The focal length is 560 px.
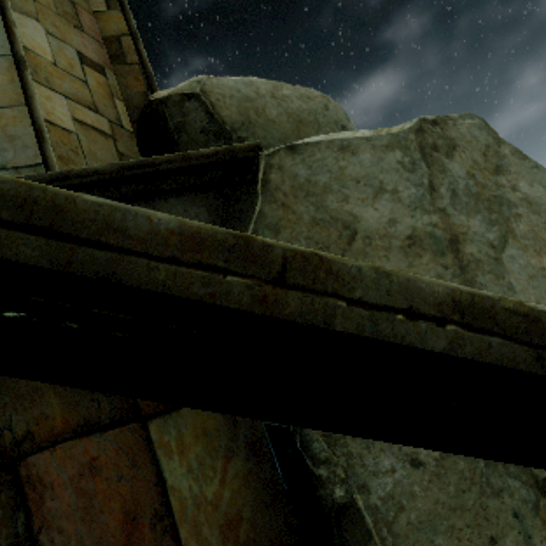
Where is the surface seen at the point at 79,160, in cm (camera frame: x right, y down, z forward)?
(-177, -102, 534)

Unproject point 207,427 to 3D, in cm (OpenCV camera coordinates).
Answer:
(-46, 110, 391)

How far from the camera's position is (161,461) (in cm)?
375

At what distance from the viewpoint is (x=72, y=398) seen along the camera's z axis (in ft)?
12.5

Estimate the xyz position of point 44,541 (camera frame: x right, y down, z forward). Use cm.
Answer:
(-140, 166, 341)

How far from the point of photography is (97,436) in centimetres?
373

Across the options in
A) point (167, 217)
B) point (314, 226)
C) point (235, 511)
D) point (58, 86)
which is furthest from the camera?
point (58, 86)

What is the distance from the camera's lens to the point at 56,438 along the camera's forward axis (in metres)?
3.67

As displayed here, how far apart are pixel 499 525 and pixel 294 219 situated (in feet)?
7.95

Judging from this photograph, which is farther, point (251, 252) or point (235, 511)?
point (235, 511)

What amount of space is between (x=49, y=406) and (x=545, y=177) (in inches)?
166

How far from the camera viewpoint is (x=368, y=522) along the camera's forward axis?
10.7 feet

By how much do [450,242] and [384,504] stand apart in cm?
188

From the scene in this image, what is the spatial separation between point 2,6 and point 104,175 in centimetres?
201

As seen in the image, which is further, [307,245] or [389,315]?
[307,245]

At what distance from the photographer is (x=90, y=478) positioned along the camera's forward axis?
3.61 m

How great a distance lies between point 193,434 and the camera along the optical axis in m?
3.87

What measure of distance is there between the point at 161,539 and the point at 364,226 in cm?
253

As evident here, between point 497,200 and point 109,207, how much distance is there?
386 centimetres

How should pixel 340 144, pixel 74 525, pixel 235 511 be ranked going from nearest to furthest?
pixel 74 525, pixel 235 511, pixel 340 144

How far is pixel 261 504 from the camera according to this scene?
3.77m

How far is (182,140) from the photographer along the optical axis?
5.66 m

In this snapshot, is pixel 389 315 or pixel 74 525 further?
pixel 74 525
